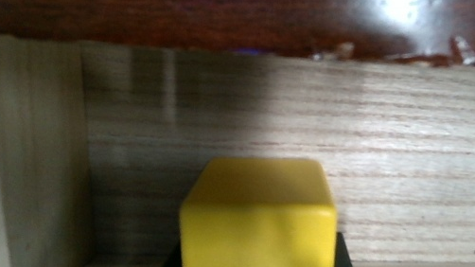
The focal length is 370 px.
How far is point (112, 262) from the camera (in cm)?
15.7
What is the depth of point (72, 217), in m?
0.142
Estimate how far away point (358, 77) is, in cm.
15.2
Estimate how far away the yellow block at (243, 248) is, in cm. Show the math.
True size ≈ 4.8 cm
Edge pixels: (181, 248), (334, 249)
Size in pixels = √((334 - 181)² + (249 - 248)²) = 153 px
Distance = focal length × true size / size in pixels = 370 × 4.8 / 153 = 11.6 cm
